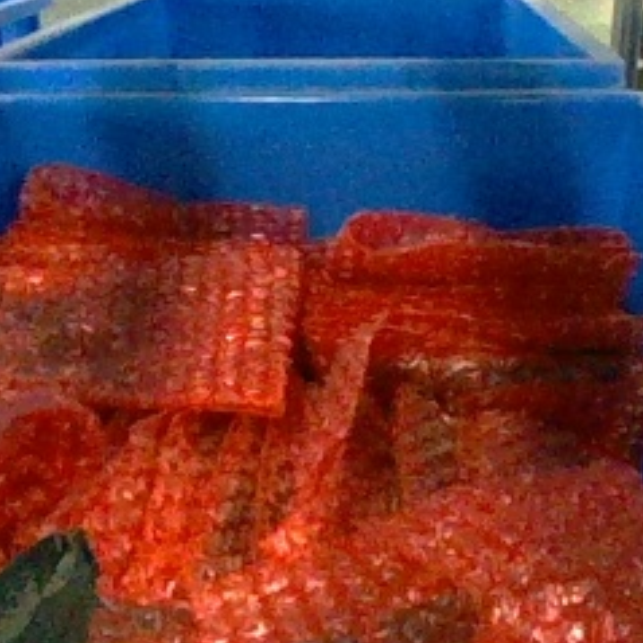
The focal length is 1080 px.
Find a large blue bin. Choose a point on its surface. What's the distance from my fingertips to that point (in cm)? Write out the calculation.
Where the fingertips would meet: pixel (518, 563), depth ≈ 10.1 cm
Large blue bin: pixel (208, 39), depth ≈ 100.5 cm
Forward = object depth - fingertip depth = 100.5 - 10.1 = 90.4 cm
Right of the fingertips ≈ -20.9 cm
Down from the fingertips ≈ -28.5 cm
Straight-line distance = √(forward² + right² + down²) = √(90.4² + (-20.9)² + (-28.5)²) = 97.1 cm
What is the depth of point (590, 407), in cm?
45.6
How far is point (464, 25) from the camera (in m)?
1.010
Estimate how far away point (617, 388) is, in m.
0.456
